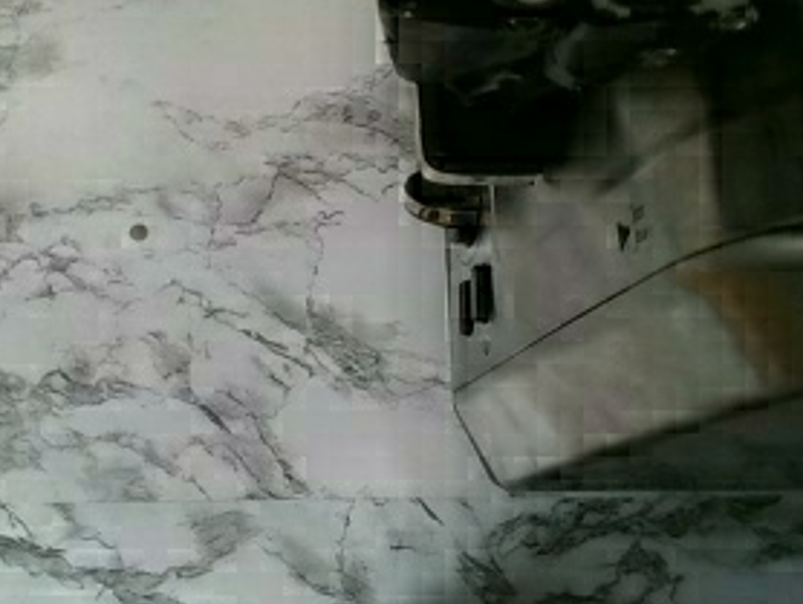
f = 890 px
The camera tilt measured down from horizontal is 71°.
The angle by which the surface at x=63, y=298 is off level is 0°.
